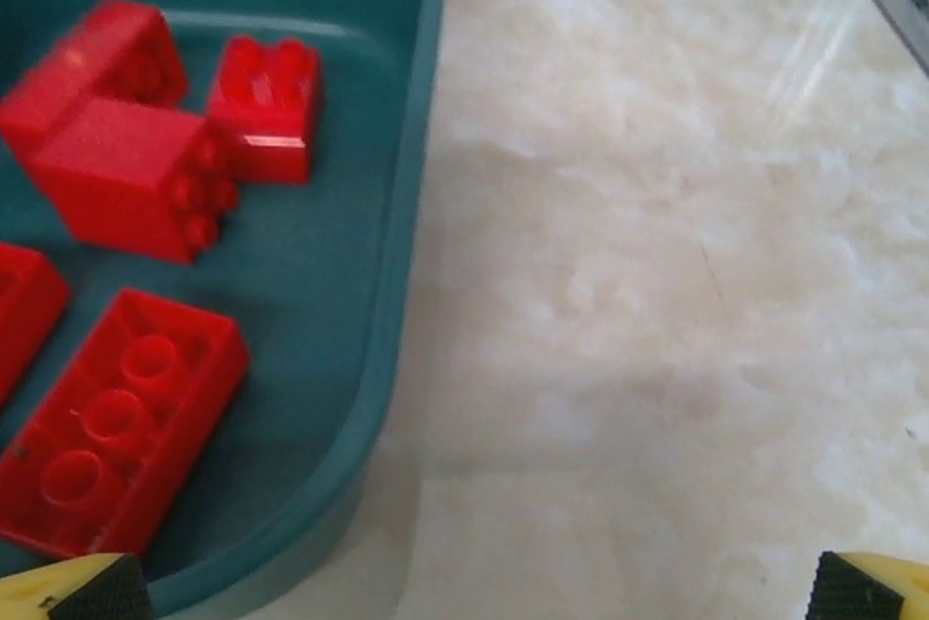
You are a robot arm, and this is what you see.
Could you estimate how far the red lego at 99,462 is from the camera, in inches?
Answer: 6.1 inches
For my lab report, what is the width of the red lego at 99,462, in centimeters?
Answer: 3.6 centimeters
